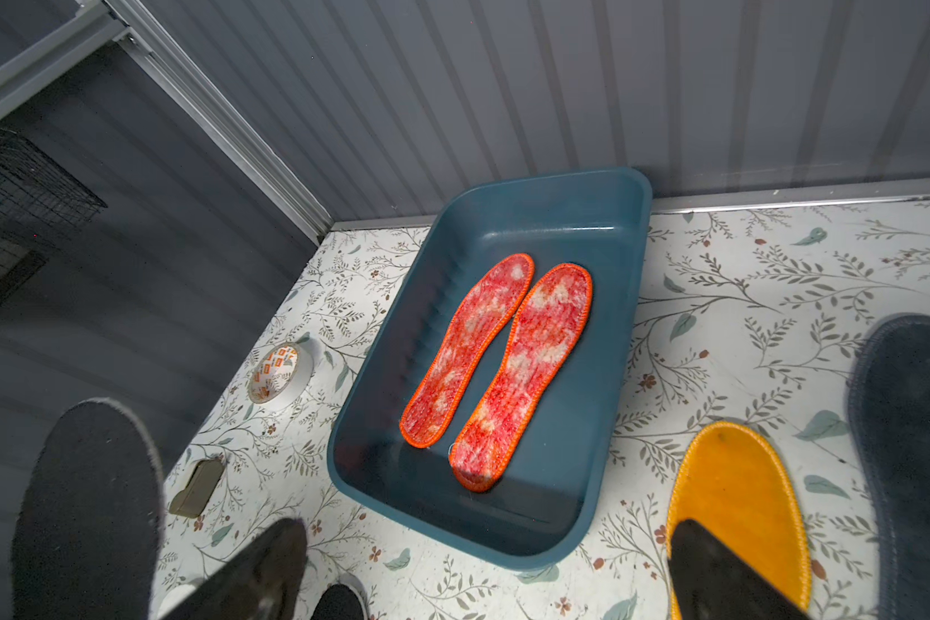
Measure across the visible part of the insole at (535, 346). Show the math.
Actual size ≈ 23.9 cm
Edges: (460, 481), (580, 267)
Size in pixels = √((580 − 460)² + (481 − 267)²) = 245 px
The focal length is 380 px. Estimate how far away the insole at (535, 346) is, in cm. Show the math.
Depth = focal length × actual size / size in pixels = 380 × 23.9 / 245 = 37.1 cm
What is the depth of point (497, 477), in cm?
33.3
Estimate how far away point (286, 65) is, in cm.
50.3
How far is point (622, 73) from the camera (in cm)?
35.2
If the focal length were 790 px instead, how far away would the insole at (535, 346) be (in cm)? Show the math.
Depth = focal length × actual size / size in pixels = 790 × 23.9 / 245 = 77.1 cm
